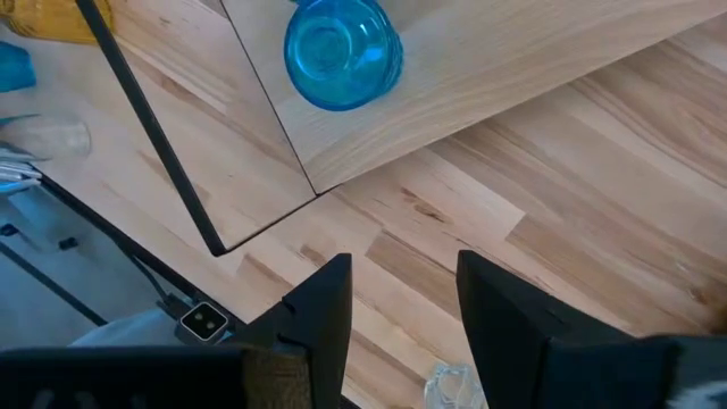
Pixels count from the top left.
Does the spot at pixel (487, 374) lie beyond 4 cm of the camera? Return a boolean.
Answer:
true
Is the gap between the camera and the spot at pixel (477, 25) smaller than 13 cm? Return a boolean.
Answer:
false
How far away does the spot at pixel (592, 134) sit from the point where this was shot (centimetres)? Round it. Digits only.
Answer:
30
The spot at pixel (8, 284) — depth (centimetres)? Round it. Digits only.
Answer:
204
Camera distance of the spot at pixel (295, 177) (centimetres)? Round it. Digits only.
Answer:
39
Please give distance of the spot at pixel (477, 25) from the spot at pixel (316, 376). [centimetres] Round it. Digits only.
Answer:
27
